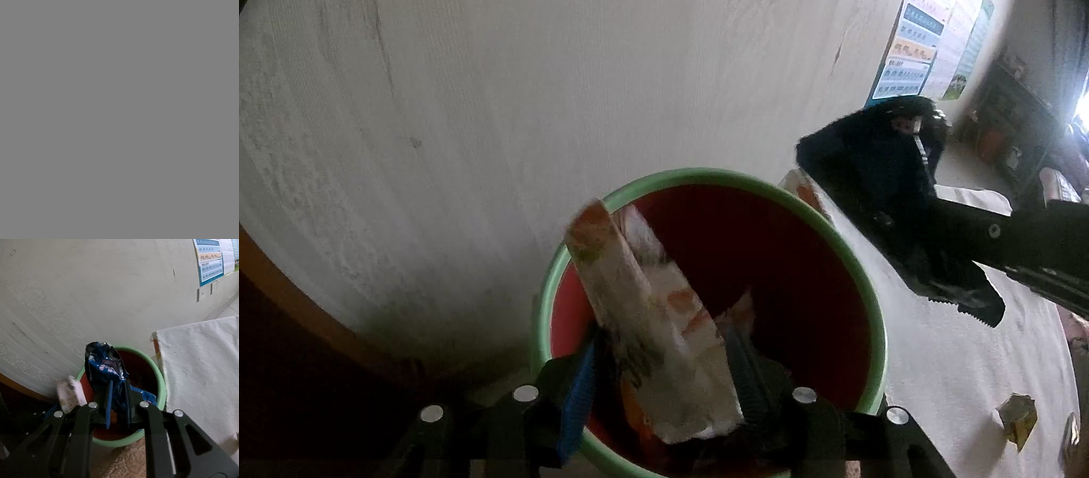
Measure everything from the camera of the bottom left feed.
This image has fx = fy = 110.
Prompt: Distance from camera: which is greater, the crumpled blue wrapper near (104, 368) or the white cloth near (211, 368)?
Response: The white cloth sits farther back.

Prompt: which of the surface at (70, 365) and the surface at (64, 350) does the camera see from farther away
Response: The surface at (70, 365) is farther.

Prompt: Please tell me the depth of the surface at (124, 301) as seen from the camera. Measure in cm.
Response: Close to 35.4 centimeters.

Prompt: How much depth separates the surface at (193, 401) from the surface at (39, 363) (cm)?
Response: My estimate is 20.1 centimeters.

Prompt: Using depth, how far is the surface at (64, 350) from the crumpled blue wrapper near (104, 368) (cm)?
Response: About 34.3 centimeters.

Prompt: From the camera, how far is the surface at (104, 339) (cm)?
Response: About 44.1 centimeters.

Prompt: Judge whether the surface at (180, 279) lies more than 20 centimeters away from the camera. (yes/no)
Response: Yes.

